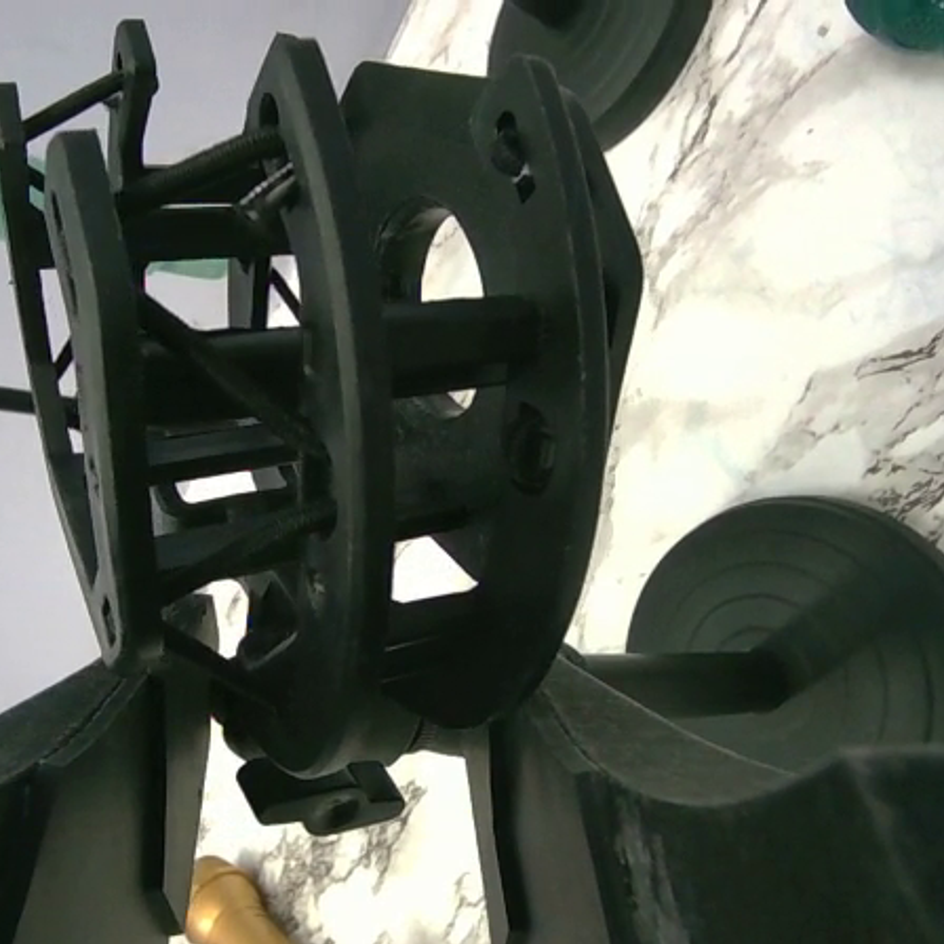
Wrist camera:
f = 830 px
* **gripper lateral delta to the gold microphone at (232, 926) (centimetres; positive means right):** -7.5
* **the gold microphone at (232, 926) ahead of fingertips along the gripper's axis (centimetres):** 4.0
